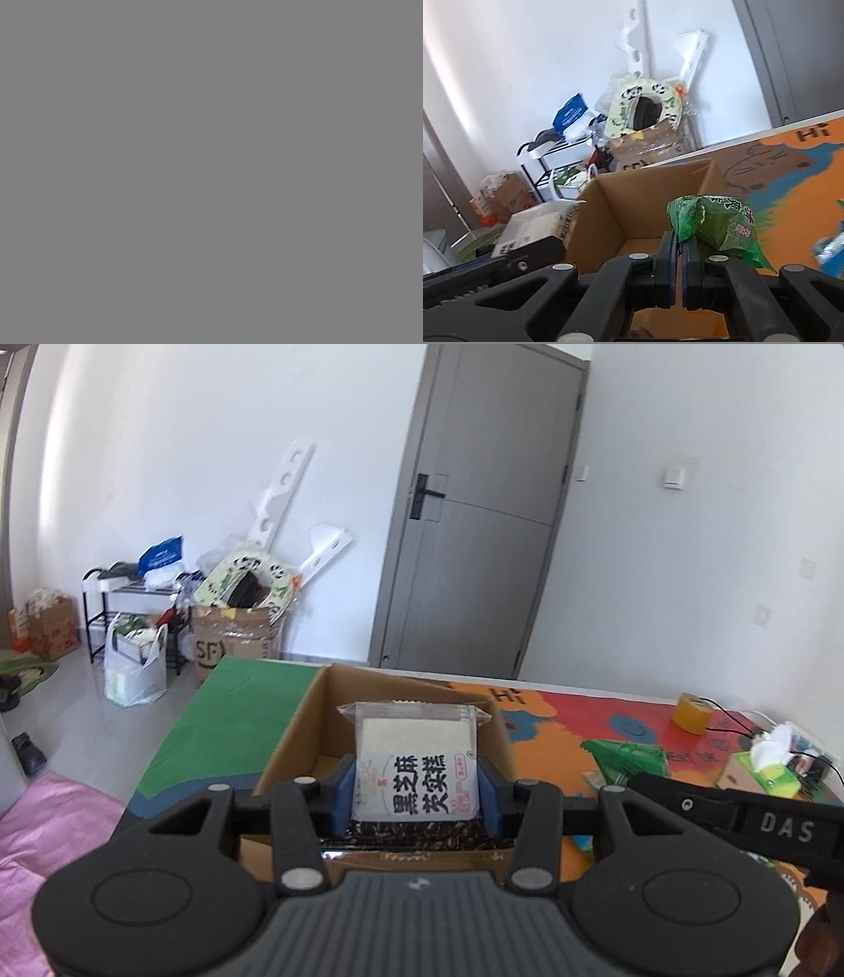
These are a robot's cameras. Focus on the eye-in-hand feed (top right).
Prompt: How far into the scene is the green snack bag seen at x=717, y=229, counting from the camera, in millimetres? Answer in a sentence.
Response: In camera coordinates, the green snack bag seen at x=717, y=229 has a depth of 122 millimetres.

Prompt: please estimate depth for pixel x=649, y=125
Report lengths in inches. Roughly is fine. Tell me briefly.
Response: Pixel x=649, y=125 lies at roughly 71 inches from the camera.

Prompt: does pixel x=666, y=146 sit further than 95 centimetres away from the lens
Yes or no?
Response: yes

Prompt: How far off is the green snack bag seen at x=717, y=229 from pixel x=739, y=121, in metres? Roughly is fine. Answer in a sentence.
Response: A straight line from pixel x=739, y=121 to the green snack bag seen at x=717, y=229 would be 1.93 metres long.

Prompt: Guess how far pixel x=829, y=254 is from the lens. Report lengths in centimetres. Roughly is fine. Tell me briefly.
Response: The depth of pixel x=829, y=254 is 26 centimetres.

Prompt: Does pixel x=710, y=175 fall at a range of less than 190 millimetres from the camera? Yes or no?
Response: no

